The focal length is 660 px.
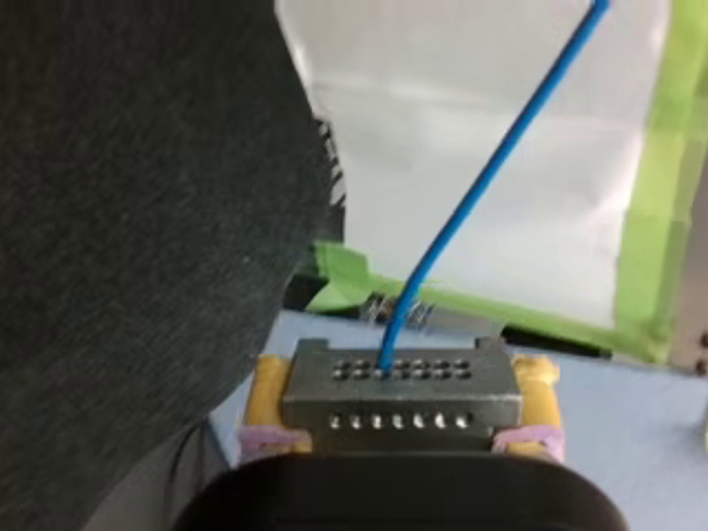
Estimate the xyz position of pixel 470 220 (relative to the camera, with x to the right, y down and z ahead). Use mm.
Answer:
(97, -38, 553)

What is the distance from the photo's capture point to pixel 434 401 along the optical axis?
0.107 m

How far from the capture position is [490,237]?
556mm

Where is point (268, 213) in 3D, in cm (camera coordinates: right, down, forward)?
(-7.3, -4.4, 57.8)

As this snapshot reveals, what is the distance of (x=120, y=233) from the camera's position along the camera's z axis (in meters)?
0.442

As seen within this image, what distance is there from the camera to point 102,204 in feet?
1.433

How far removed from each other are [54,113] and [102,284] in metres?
0.108

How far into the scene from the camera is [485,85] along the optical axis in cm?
47.1

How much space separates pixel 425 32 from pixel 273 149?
0.172 m

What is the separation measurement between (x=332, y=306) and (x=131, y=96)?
0.307 m

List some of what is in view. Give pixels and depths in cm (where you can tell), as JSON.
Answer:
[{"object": "blue cable", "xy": [487, 180]}, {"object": "grey connector", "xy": [399, 368], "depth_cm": 11.7}]

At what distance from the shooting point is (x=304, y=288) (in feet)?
2.411

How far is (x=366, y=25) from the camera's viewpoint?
1.652ft

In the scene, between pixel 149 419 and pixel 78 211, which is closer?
pixel 78 211

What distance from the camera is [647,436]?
1.906 ft

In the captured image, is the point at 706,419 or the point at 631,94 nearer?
the point at 631,94

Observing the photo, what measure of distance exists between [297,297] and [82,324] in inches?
12.13

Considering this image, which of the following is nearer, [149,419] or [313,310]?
[149,419]
